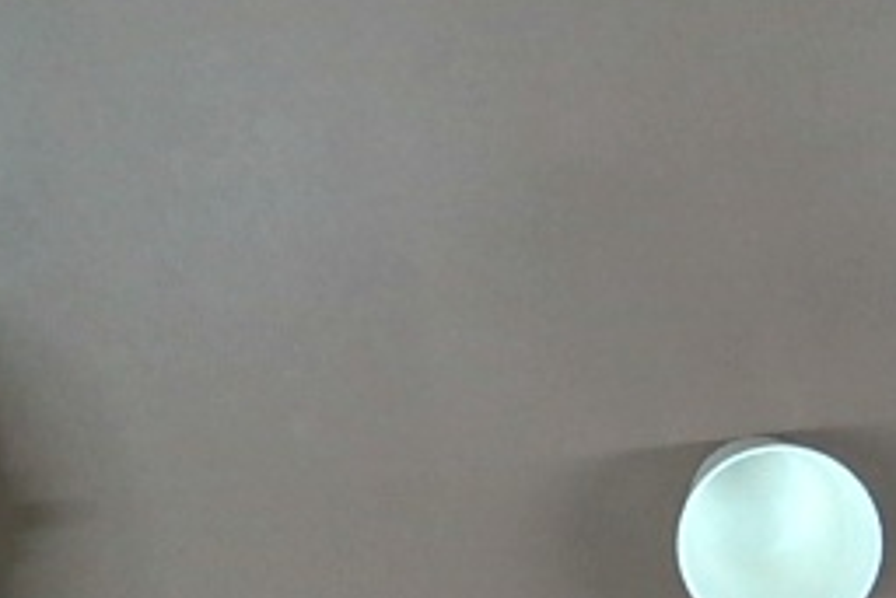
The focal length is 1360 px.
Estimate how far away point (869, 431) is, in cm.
59.1
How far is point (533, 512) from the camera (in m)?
0.598
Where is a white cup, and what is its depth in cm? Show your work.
Location: (778, 536)
Endpoints: (685, 512), (878, 576)
Size in pixels = √((878 − 685)² + (576 − 512)²) = 203 px
Actual size ≈ 8.5 cm
Depth = focal length × actual size ÷ size in pixels = 1360 × 8.5 ÷ 203 = 56.9 cm
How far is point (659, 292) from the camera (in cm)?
58.3
